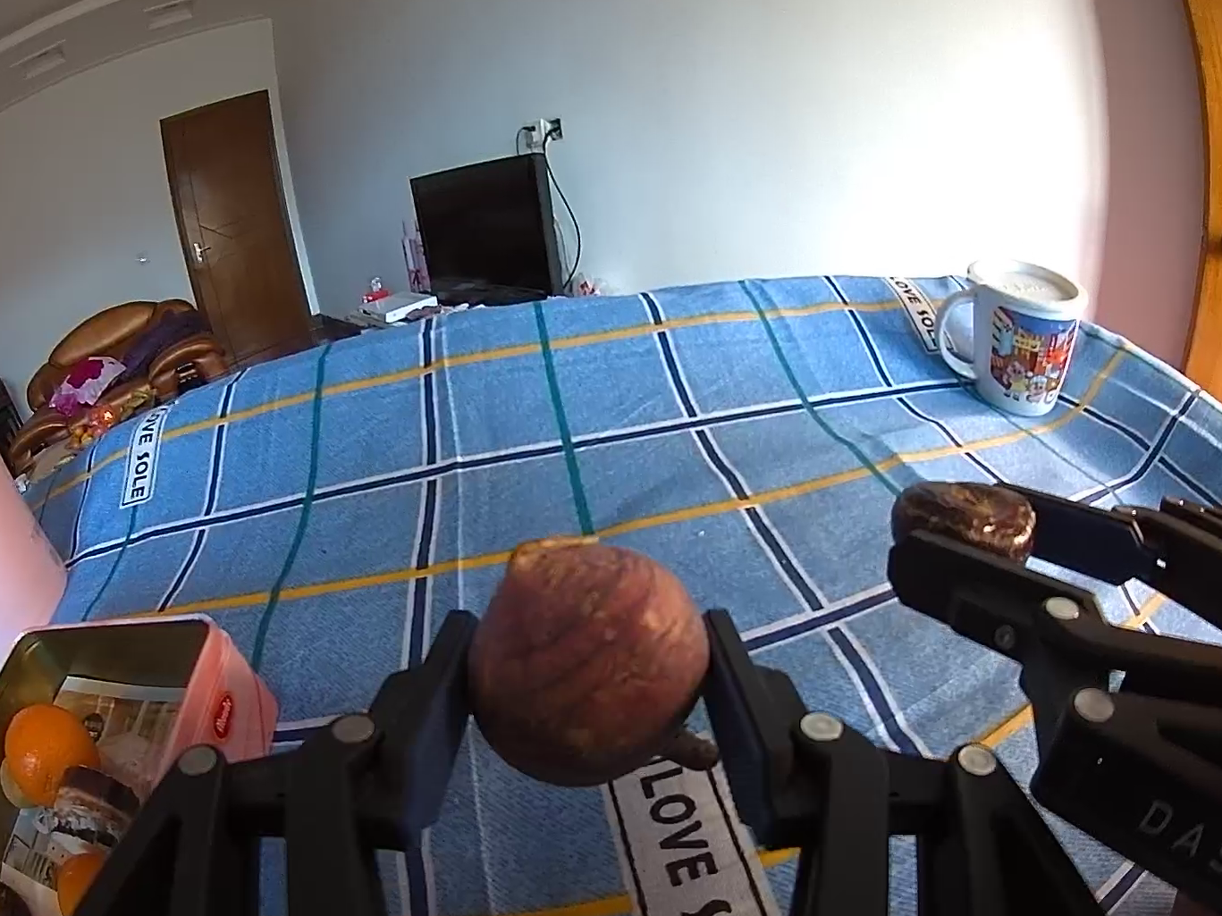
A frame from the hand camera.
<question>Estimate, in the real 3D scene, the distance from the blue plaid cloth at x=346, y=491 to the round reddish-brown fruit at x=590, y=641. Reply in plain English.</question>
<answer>The round reddish-brown fruit at x=590, y=641 lies at a distance from the blue plaid cloth at x=346, y=491 of about 0.248 meters.</answer>
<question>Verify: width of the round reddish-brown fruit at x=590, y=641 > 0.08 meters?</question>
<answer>nope</answer>
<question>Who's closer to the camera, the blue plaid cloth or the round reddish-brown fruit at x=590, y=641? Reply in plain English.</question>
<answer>In the depth comparison of the blue plaid cloth and the round reddish-brown fruit at x=590, y=641, the closer one is the round reddish-brown fruit.</answer>
